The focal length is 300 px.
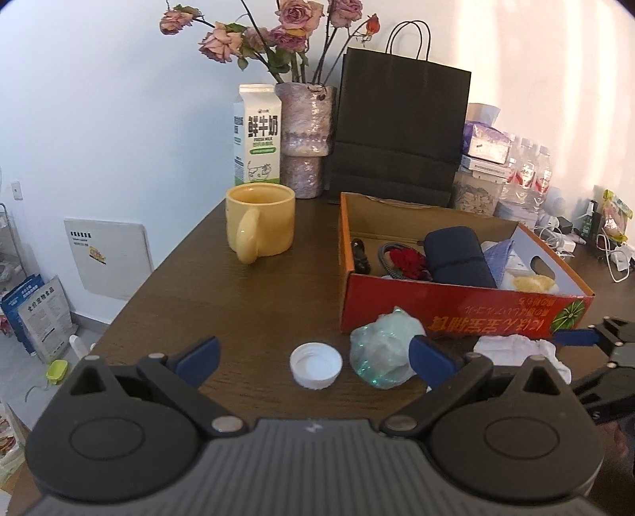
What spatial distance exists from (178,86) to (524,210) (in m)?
0.904

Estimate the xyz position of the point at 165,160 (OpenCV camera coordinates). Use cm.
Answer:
(-41.2, -28.8, 70.7)

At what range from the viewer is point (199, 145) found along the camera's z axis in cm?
68.1

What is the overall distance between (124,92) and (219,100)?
322 mm

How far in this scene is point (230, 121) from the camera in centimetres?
64.4

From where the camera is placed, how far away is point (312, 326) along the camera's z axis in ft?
0.964

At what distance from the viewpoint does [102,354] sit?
0.224 metres

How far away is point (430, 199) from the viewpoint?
0.580 m

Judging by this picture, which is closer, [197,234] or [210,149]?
[197,234]

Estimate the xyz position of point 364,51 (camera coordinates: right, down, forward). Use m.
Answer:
(0.095, -0.412, 0.456)

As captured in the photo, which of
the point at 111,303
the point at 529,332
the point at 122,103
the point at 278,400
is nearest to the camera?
the point at 278,400

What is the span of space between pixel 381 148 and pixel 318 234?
235mm

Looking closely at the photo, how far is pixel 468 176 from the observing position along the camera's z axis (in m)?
0.539

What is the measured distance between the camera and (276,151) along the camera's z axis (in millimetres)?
531

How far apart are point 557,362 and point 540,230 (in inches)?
20.35

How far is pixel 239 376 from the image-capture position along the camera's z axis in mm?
233

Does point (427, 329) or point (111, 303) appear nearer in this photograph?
point (427, 329)

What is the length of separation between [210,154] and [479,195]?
2.138ft

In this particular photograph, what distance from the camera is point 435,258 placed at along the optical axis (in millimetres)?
333

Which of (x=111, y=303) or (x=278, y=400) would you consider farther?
(x=111, y=303)

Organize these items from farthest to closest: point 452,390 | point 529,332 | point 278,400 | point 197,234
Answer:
1. point 197,234
2. point 529,332
3. point 278,400
4. point 452,390

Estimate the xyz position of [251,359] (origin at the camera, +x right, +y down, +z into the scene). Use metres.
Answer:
(-0.057, 0.084, 0.251)

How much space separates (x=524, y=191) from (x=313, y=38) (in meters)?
0.625
